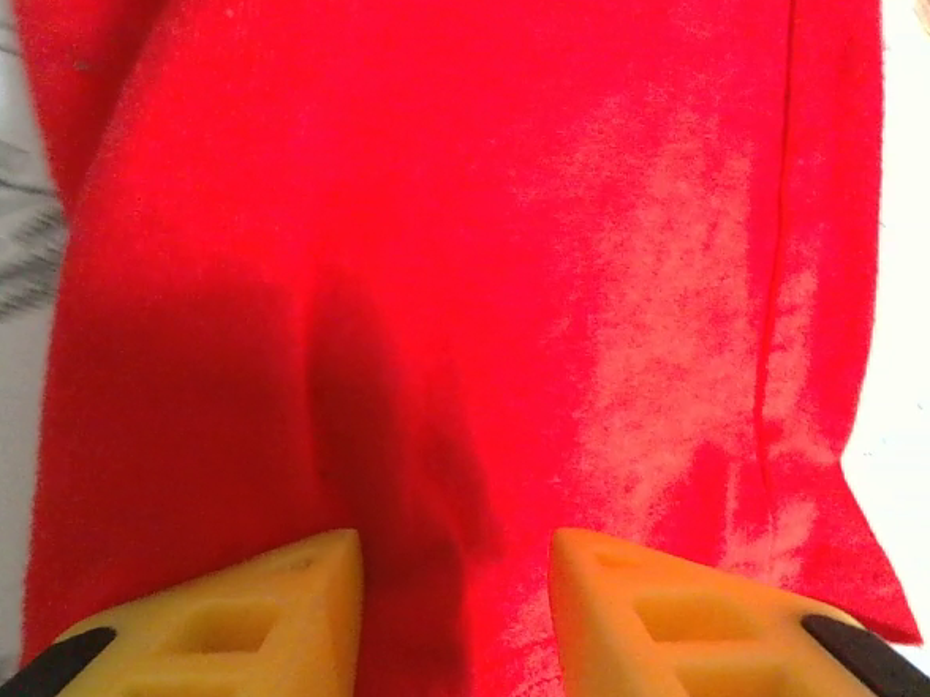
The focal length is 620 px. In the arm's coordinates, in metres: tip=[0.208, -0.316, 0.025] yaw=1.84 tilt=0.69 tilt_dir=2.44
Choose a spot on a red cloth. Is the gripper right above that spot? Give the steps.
Red cloth: pixel (473, 252)
Spot straight below the gripper: (442, 547)
Offset right in the picture ~ 0.008 m
Offset up in the picture ~ 0.047 m
Picture right, in the arm's axes = (cos(yaw), sin(yaw)) = (cos(1.84), sin(1.84)) = (-0.266, 0.964)
Picture up, in the arm's axes = (-sin(yaw), cos(yaw)) = (-0.964, -0.266)
Move = offset right * picture right + offset up * picture up = 0.008 * (-0.266, 0.964) + 0.047 * (-0.964, -0.266) = (-0.047, -0.005) m
Target = tip + move = (0.208, -0.316) + (-0.047, -0.005) = (0.161, -0.321) m
Length of the move = sqrt((-0.047)**2 + (-0.005)**2) = 0.047 m
Lined up (within 0.02 m)? 0.047 >= 0.02, so no
